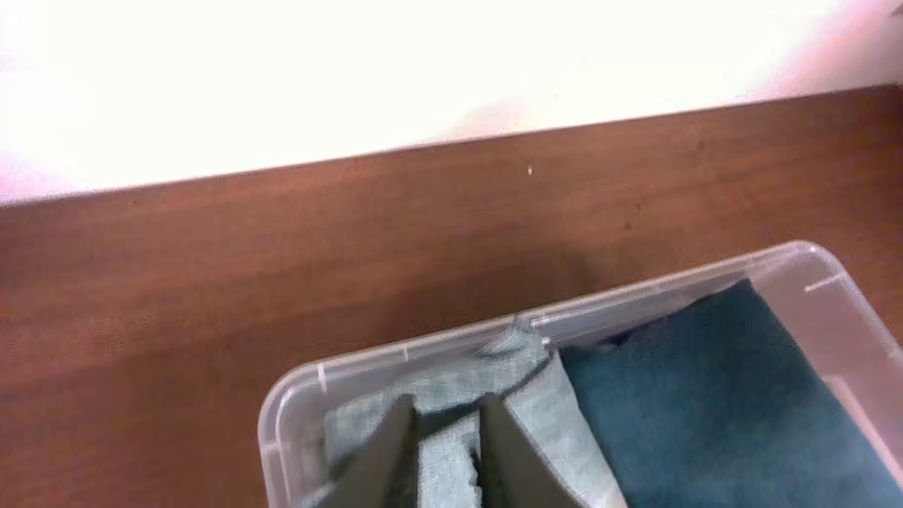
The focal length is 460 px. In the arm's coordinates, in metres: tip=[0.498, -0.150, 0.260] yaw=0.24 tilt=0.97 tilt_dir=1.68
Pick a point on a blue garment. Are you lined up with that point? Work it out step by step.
Blue garment: pixel (725, 431)
Spot straight below the gripper: (381, 477)
Offset right in the picture ~ 0.186 m
Offset up in the picture ~ 0.021 m
Picture right, in the arm's axes = (cos(yaw), sin(yaw)) = (cos(0.24), sin(0.24)) = (0.971, 0.238)
Picture up, in the arm's axes = (-sin(yaw), cos(yaw)) = (-0.238, 0.971)
Move = offset right * picture right + offset up * picture up = 0.186 * (0.971, 0.238) + 0.021 * (-0.238, 0.971) = (0.176, 0.065) m
New position = tip + move = (0.498, -0.150) + (0.176, 0.065) = (0.674, -0.085) m
Length of the move = sqrt(0.176**2 + 0.065**2) = 0.188 m
Lined up (within 0.02 m)? 0.188 >= 0.02, so no
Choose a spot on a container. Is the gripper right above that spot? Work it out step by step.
Container: pixel (800, 280)
Spot straight below the gripper: (381, 477)
Offset right in the picture ~ 0.290 m
Offset up in the picture ~ 0.131 m
Picture right, in the arm's axes = (cos(yaw), sin(yaw)) = (cos(0.24), sin(0.24)) = (0.971, 0.238)
Picture up, in the arm's axes = (-sin(yaw), cos(yaw)) = (-0.238, 0.971)
Move = offset right * picture right + offset up * picture up = 0.290 * (0.971, 0.238) + 0.131 * (-0.238, 0.971) = (0.250, 0.196) m
New position = tip + move = (0.498, -0.150) + (0.250, 0.196) = (0.748, 0.046) m
Length of the move = sqrt(0.250**2 + 0.196**2) = 0.318 m
Lined up (within 0.02 m)? 0.318 >= 0.02, so no
